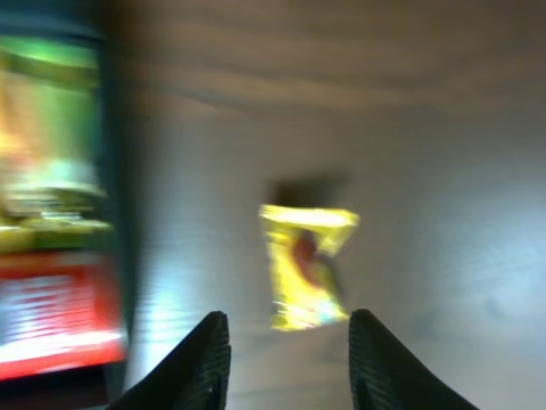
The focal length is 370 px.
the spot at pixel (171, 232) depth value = 25 cm
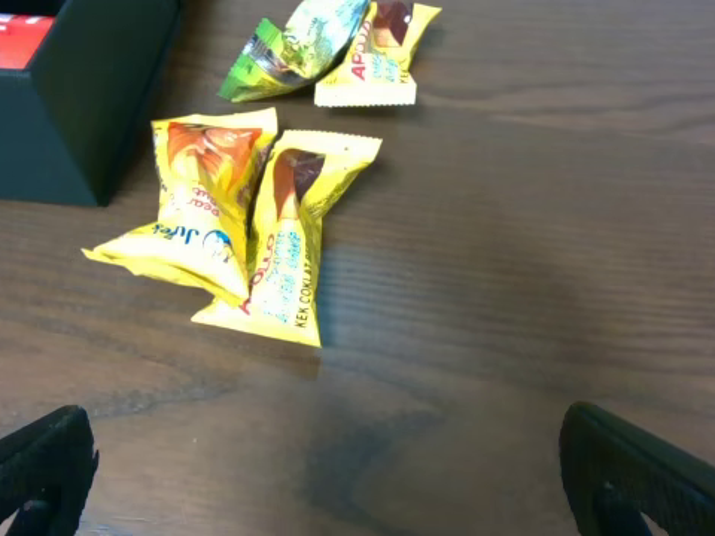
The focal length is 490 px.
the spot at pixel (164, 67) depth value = 29 cm
